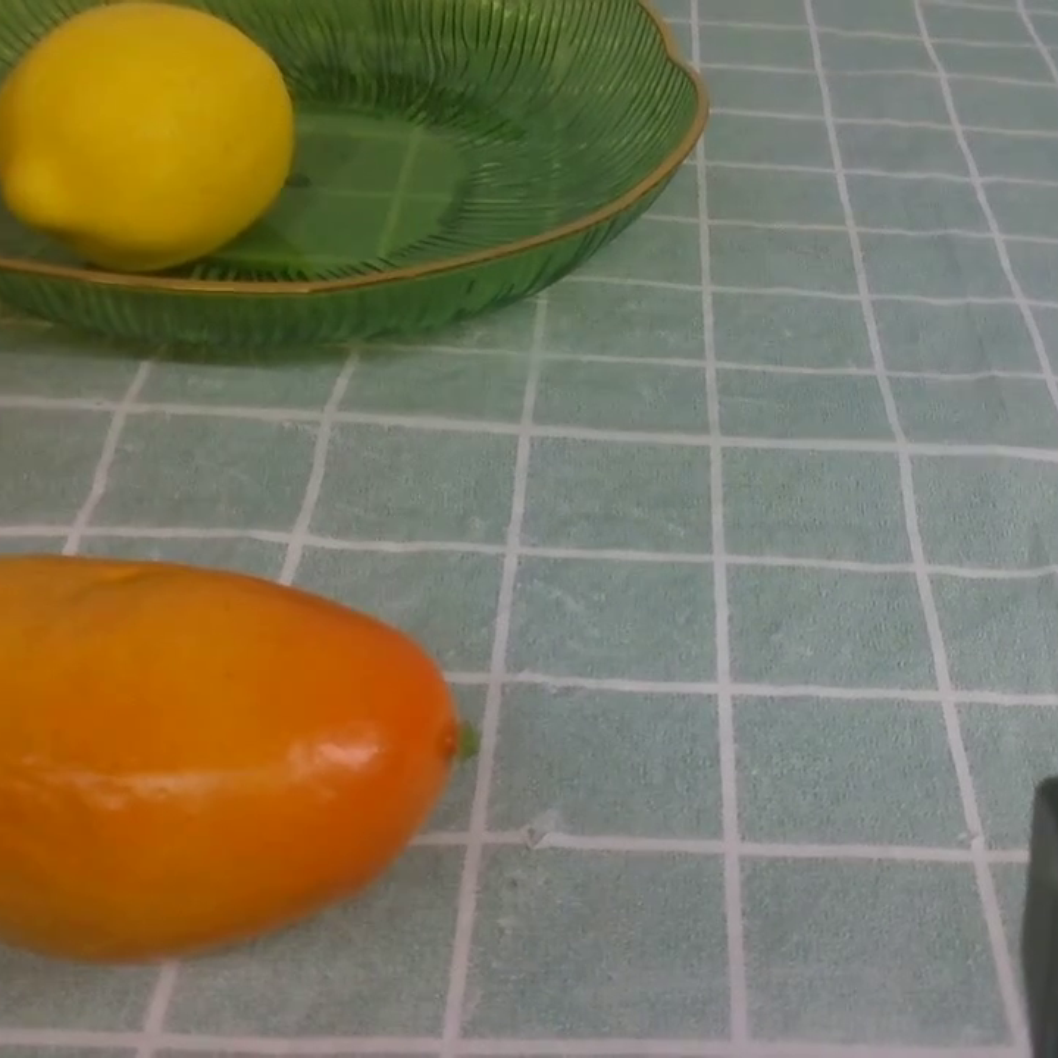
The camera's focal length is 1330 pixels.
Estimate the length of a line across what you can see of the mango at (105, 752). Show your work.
True span ~ 6.4 cm
Opposite edges: (105, 560), (105, 960)
Span in the image = 960 - 560 = 400 px
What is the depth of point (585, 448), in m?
0.33
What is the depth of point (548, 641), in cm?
28.3
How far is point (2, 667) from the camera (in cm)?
19.7
